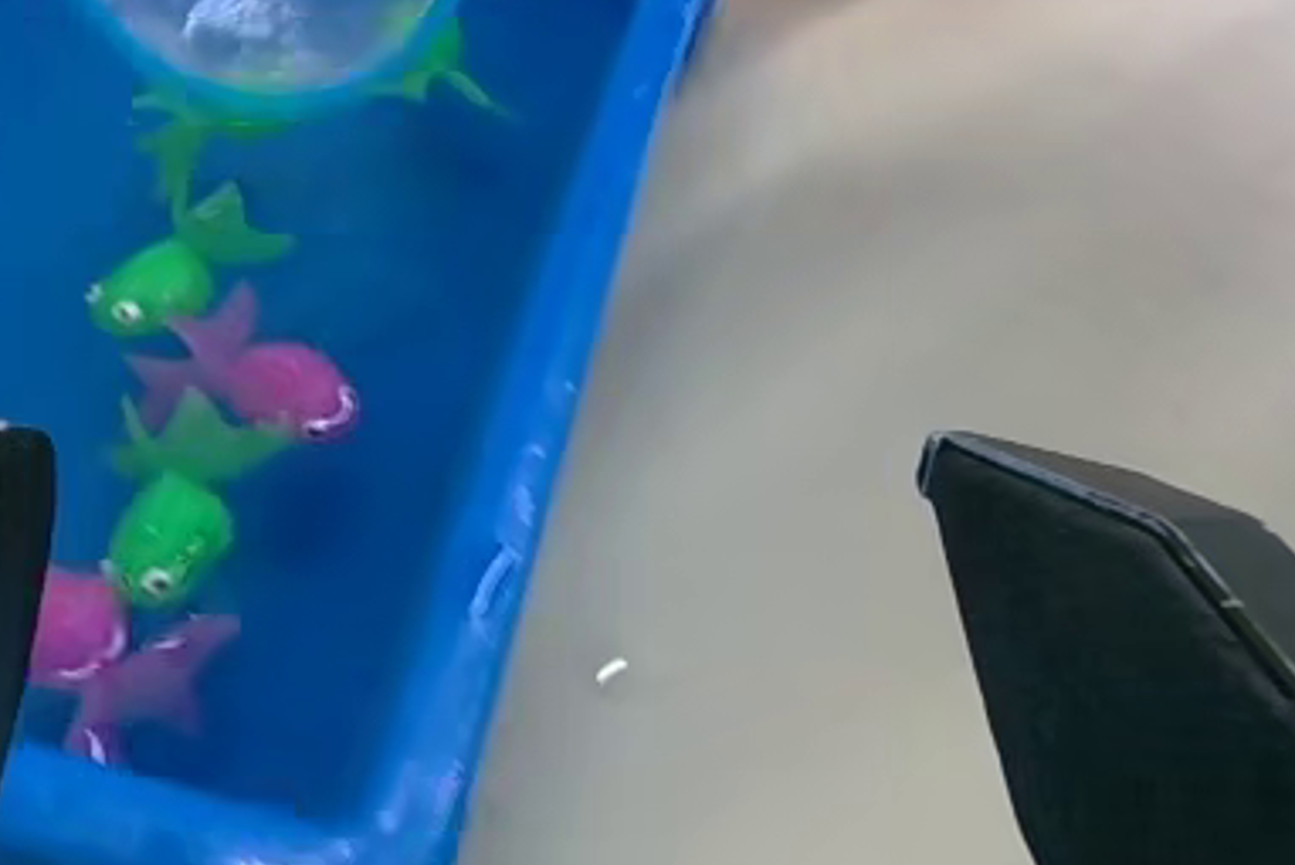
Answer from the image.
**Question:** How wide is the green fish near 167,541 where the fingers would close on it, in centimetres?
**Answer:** Roughly 1.5 cm

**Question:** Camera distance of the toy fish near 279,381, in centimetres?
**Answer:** Roughly 21.9 cm

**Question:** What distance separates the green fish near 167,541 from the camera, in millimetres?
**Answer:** Roughly 198 mm

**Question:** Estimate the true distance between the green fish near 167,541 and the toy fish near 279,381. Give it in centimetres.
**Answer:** Roughly 3.4 cm

